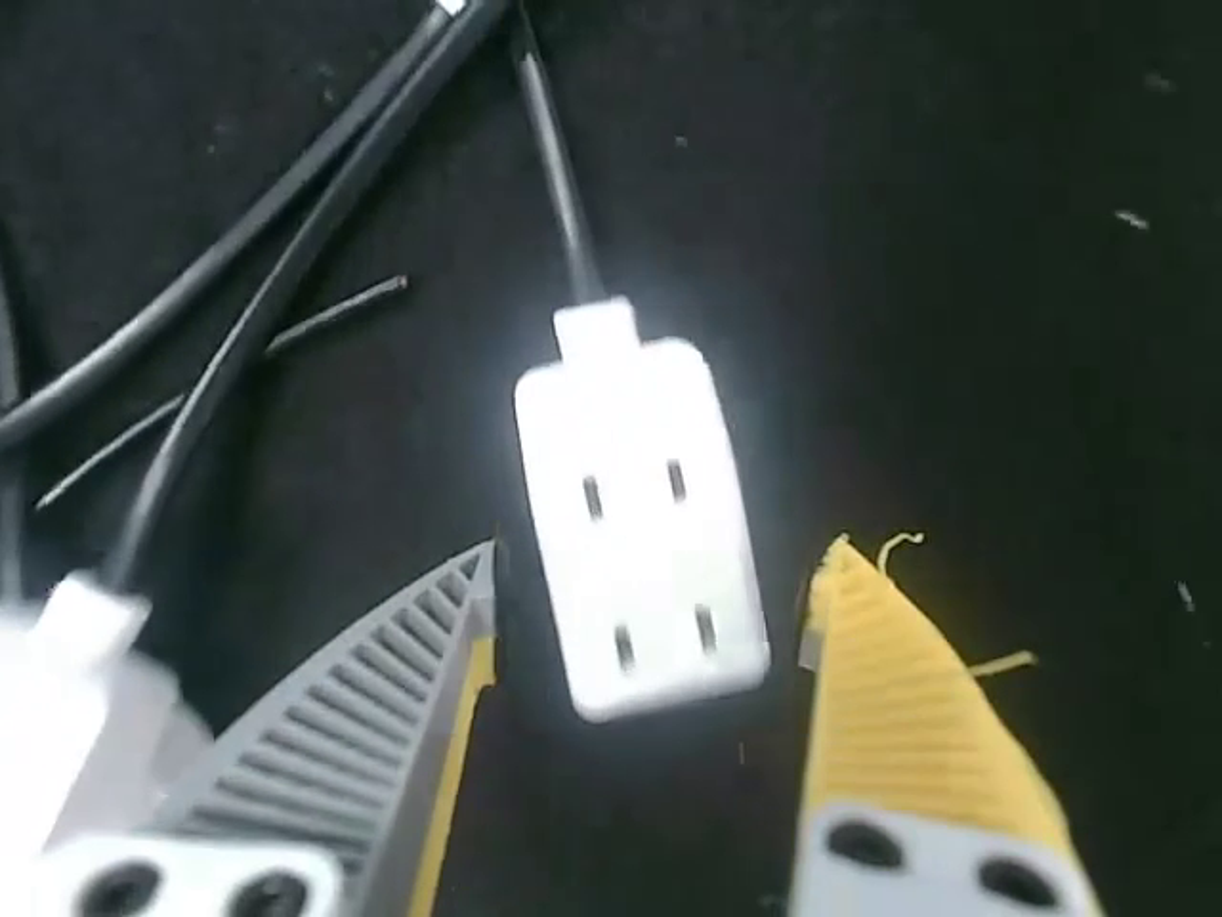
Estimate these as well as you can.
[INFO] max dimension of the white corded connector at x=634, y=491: 5.8 cm
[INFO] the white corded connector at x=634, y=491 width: 2.9 cm
